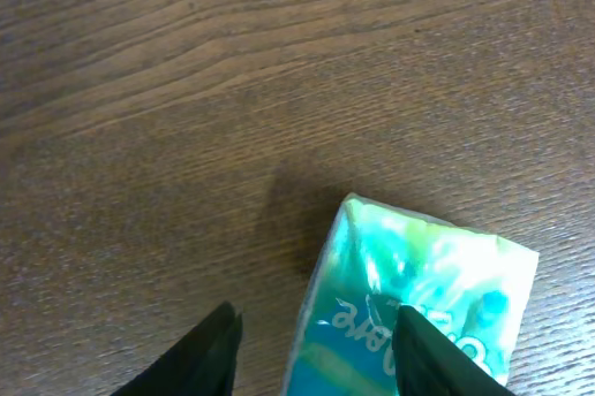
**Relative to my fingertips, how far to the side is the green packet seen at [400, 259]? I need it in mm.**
22 mm right.

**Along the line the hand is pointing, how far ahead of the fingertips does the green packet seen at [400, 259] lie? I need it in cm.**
~0.6 cm.

